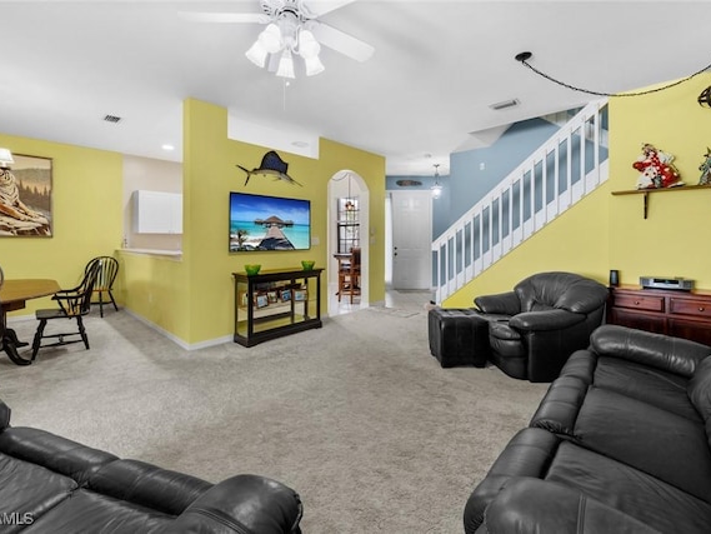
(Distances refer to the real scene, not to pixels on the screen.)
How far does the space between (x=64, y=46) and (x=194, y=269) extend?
7.18ft

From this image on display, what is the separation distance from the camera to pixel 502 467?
4.05ft

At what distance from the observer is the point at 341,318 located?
5524mm

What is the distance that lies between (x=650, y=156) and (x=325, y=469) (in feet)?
13.0

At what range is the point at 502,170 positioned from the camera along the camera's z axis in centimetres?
554

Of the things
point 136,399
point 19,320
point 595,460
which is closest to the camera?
point 595,460

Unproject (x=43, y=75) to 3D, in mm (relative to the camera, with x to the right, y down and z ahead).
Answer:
(-2976, -1820, 3316)

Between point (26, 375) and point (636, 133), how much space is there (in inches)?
241

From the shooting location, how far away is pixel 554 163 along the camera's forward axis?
14.6 feet

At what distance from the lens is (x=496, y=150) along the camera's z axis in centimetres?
560

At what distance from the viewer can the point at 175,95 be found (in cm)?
377

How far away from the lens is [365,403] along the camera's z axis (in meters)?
2.65

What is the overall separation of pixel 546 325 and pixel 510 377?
56 cm

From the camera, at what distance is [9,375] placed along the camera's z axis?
306 centimetres

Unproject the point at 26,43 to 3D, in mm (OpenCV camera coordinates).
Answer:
(-2623, -1784, 2775)

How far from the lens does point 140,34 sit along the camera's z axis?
2677 millimetres

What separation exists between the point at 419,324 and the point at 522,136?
3.15 meters

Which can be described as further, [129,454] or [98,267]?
[98,267]

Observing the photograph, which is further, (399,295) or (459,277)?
(399,295)

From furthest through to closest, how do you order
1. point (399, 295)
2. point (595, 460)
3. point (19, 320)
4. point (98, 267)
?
point (399, 295)
point (19, 320)
point (98, 267)
point (595, 460)

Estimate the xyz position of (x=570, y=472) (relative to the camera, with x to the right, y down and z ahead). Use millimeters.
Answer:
(719, 687, 1209)

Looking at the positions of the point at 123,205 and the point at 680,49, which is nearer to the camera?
the point at 680,49

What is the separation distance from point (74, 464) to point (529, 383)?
10.1 ft
